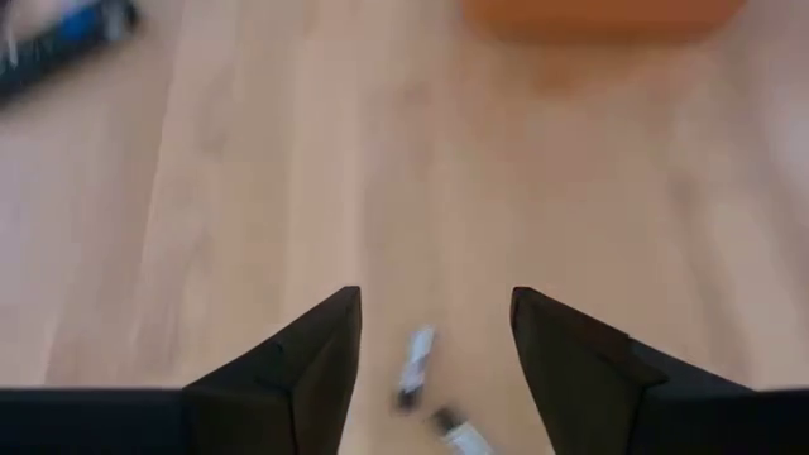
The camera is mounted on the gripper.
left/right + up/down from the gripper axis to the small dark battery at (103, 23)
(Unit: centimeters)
left 23.4 and up 9.8

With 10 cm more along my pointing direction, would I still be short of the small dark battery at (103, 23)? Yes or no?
Yes

